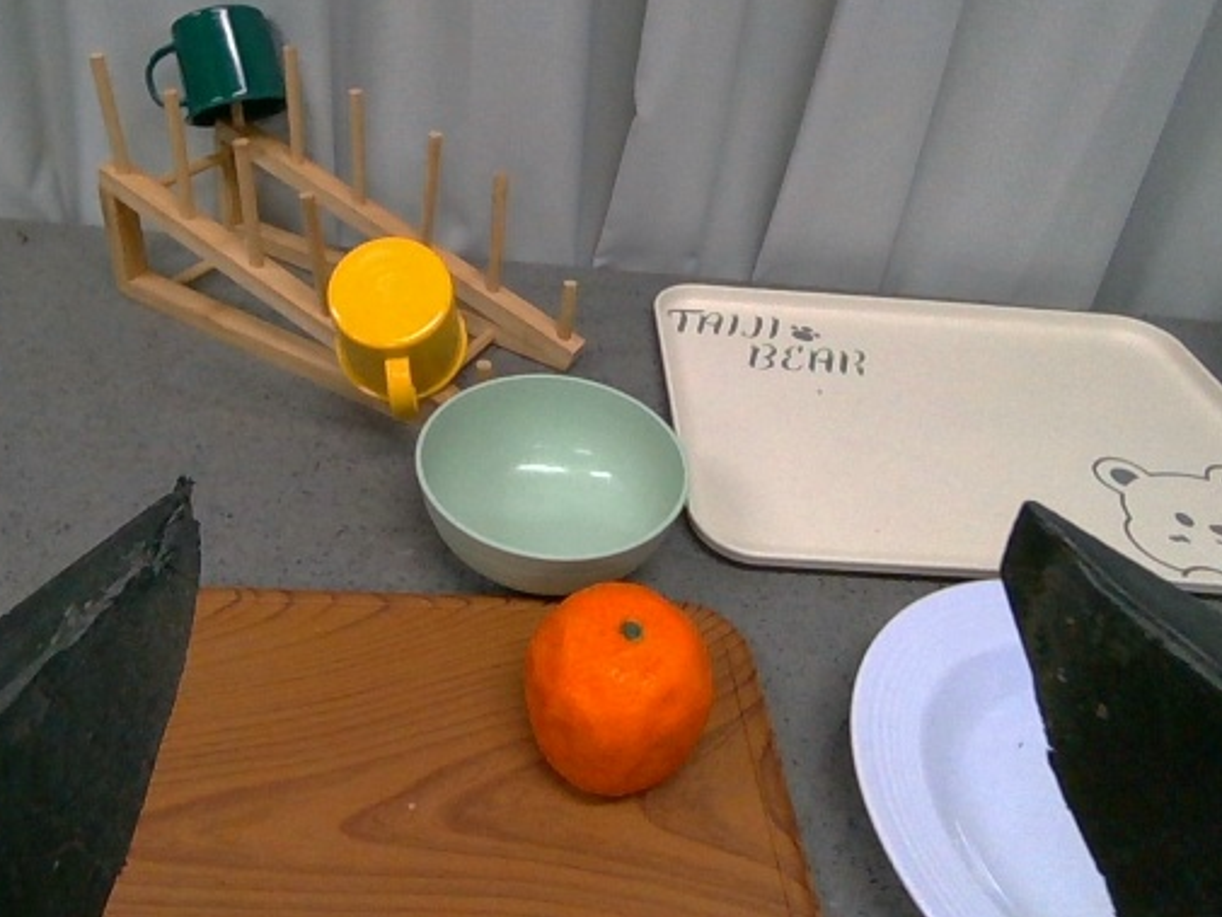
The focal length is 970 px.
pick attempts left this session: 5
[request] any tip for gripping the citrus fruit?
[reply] grip gently, don't squeeze it
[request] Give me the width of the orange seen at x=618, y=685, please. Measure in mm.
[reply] 73
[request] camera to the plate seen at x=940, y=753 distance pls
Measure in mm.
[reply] 398
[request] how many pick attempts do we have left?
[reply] 5 attempts
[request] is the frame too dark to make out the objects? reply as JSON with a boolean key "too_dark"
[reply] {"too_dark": false}
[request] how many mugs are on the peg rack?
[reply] two mugs
